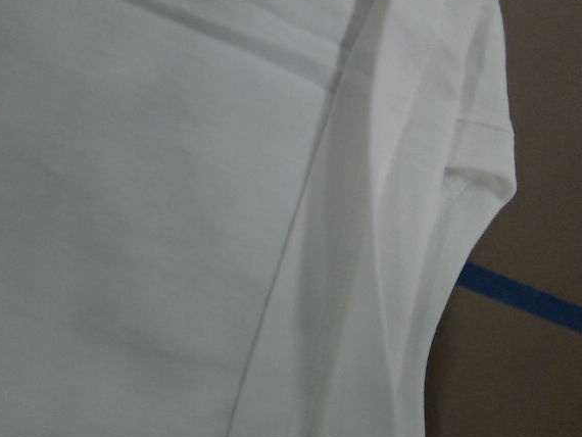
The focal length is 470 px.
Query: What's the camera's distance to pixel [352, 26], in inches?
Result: 6.9 inches
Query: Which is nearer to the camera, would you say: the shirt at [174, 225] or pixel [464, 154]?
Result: the shirt at [174, 225]
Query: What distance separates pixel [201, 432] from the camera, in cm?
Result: 14.1 centimeters
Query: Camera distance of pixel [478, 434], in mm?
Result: 166 millimeters
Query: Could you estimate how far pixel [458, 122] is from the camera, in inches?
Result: 7.1 inches
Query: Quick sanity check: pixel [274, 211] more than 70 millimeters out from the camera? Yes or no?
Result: yes
